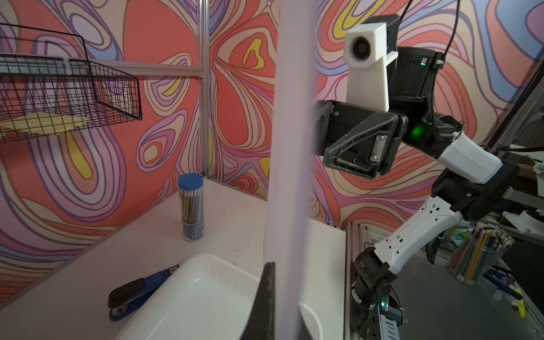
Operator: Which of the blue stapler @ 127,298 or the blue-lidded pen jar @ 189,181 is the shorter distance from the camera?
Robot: The closer one is the blue stapler.
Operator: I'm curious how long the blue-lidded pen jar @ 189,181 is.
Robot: I'd say 21.4 centimetres.
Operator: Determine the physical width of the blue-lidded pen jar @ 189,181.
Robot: It's about 6.0 centimetres across.
